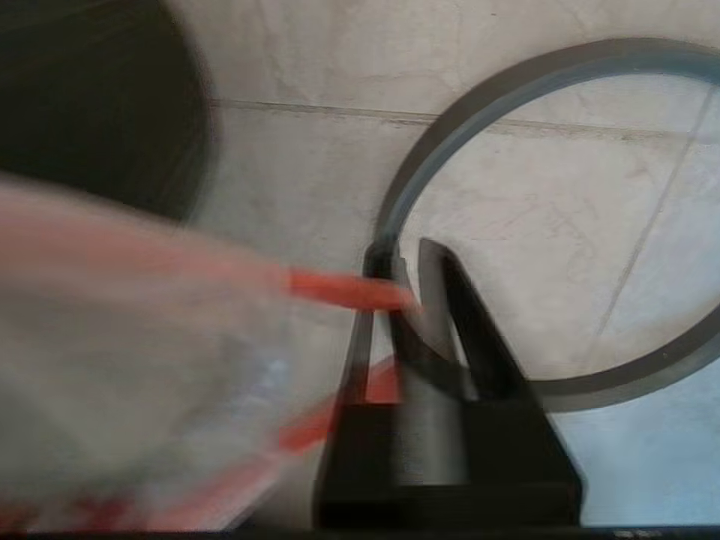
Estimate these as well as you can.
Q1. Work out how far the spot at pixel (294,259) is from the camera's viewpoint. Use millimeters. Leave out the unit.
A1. 293

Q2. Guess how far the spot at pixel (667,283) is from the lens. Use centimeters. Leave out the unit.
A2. 29.3

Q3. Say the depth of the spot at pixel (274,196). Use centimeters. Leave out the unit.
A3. 26.8

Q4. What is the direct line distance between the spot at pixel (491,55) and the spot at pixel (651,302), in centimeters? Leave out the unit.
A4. 19.6

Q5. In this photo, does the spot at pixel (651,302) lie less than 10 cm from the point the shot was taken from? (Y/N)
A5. N

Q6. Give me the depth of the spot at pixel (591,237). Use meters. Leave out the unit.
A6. 0.273

